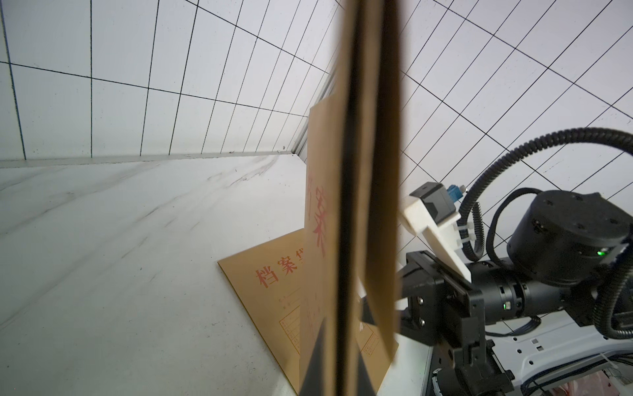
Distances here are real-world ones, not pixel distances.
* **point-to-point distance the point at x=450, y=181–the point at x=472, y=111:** 7.2 inches
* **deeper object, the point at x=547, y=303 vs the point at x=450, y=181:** the point at x=450, y=181
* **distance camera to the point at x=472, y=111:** 23.2 inches
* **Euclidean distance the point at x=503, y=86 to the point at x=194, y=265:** 30.3 inches
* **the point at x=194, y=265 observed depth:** 14.7 inches
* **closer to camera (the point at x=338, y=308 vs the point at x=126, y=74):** the point at x=338, y=308
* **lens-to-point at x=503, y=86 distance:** 21.5 inches
